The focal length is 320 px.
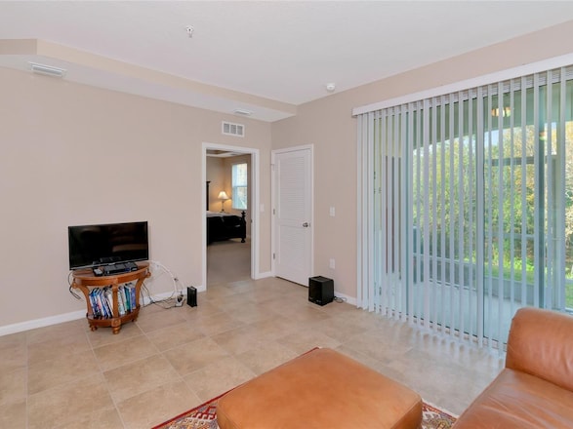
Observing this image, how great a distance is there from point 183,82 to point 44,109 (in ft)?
4.51

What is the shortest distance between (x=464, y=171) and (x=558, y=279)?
3.62 ft

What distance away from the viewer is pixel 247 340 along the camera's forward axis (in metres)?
2.98

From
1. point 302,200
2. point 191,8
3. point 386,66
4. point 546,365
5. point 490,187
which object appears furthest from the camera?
point 302,200

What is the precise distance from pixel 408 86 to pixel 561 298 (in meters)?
2.32

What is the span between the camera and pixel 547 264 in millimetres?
2403

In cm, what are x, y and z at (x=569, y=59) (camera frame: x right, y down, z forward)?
(204, -112, 224)

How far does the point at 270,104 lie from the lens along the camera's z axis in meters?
4.34

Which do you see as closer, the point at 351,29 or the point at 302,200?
the point at 351,29

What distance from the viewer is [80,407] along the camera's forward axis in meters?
2.08

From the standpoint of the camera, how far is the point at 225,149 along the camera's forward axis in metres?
4.65

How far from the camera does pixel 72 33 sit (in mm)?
2632

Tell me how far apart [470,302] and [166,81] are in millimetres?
3747

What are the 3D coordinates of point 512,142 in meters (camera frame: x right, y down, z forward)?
(1.85, -0.59, 2.55)

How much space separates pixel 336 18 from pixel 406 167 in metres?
1.59

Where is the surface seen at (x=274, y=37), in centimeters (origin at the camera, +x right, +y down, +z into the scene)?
(-9, -147, 265)

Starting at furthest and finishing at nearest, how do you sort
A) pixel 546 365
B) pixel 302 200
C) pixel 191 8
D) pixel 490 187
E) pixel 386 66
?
pixel 302 200 > pixel 386 66 > pixel 490 187 > pixel 191 8 > pixel 546 365

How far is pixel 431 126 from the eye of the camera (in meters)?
3.05

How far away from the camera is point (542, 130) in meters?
2.42

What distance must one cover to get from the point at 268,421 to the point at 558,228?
248cm

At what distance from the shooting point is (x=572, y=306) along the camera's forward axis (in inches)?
91.2

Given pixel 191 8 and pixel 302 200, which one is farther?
pixel 302 200
